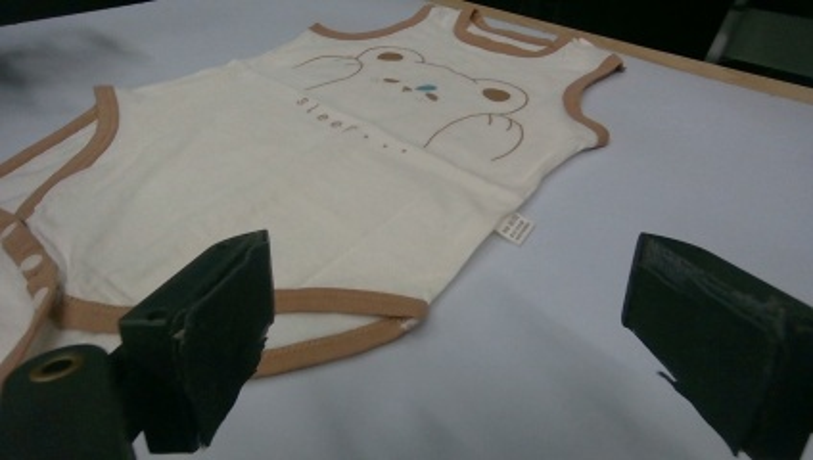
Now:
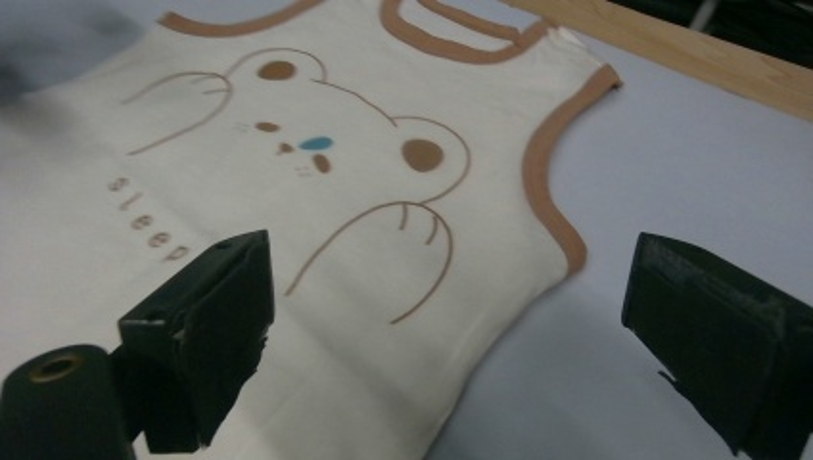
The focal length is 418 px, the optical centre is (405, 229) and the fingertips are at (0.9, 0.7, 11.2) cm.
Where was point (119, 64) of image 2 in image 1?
[285, 50]
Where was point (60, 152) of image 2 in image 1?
[261, 87]
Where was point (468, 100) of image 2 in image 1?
[522, 72]
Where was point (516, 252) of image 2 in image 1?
[564, 134]
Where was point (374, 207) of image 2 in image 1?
[470, 115]
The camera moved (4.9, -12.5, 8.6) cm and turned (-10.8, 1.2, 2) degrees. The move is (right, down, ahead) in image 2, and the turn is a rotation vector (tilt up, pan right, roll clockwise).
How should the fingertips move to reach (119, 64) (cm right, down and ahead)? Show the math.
In image 1: (285, 50)
Lens distortion: small
Corrected for the turn = (285, 50) rotated by (10.8, -1.2, -2) degrees = (254, -49)
Disparity in x = 254 − 119 = 135 px
Pixels from centre = 254 − 405 = -151 px
Depth = (focal length × move right − pixels from centre × move ahead) / disparity = (418 × 4.9 − (-151) × 8.6) / 135 = (2048.2 − (-1298.6)) / 135 = 3346.8 / 135 = 24.8 cm
Right of the camera ≈ -17.2 cm
Down from the camera ≈ -9.9 cm
Offset = (right, down, depth) − fingertips = (-17.2, -9.9, 24.8) − (0.9, 0.7, 11.2) = (-18.1, -10.6, 13.6) cm
Would the fingertips close on that exact spot? no
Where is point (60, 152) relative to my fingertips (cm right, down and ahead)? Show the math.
In image 1: (261, 87)
Lens distortion: small
Corrected for the turn = (261, 87) rotated by (10.8, -1.2, -2) degrees = (231, -4)
Disparity in x = 231 − 60 = 171 px
Pixels from centre = 231 − 405 = -174 px
Depth = (focal length × move right − pixels from centre × move ahead) / disparity = (418 × 4.9 − (-174) × 8.6) / 171 = (2048.2 − (-1496.4)) / 171 = 3544.6 / 171 = 20.7 cm
Right of the camera ≈ -17.3 cm
Down from the camera ≈ -3.9 cm
Offset = (right, down, depth) − fingertips = (-17.3, -3.9, 20.7) − (0.9, 0.7, 11.2) = (-18.2, -4.6, 9.5) cm
Would the fingertips close on that exact spot? no
